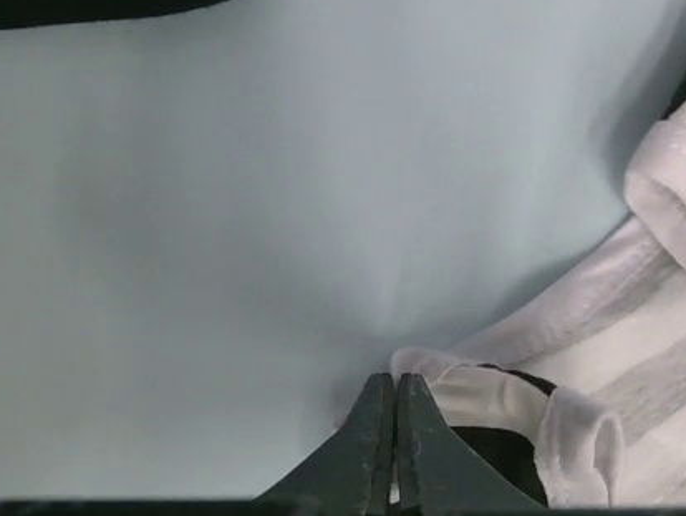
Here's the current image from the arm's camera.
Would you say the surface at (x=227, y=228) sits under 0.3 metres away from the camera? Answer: Yes.
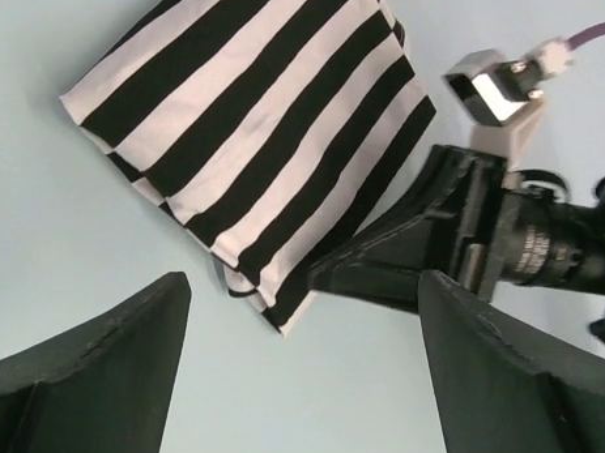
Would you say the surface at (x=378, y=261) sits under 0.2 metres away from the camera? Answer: No.
